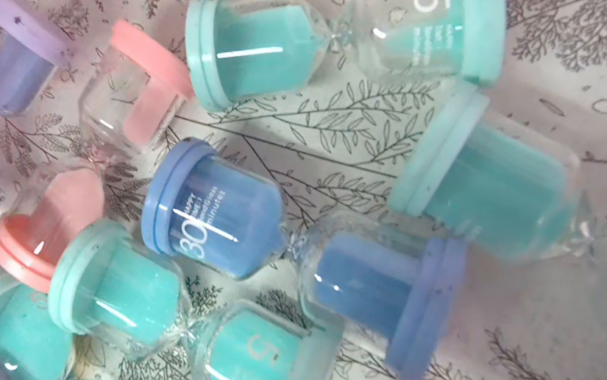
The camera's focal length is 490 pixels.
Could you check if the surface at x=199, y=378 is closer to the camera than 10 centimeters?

No.

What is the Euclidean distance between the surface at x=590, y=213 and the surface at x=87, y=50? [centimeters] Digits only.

21.4

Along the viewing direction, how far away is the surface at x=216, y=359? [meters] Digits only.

0.164

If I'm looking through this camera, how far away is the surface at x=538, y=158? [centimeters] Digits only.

16.2

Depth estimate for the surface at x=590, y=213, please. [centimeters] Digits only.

18.9

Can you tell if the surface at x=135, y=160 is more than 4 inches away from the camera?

Yes.

